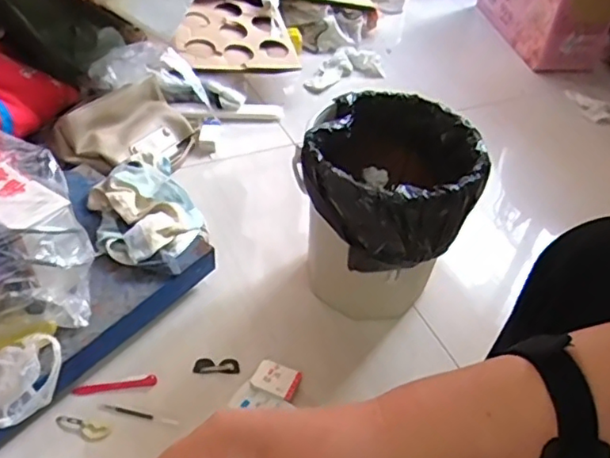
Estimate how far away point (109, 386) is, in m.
0.786
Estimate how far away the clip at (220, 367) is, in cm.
82.2
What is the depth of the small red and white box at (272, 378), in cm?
80.5
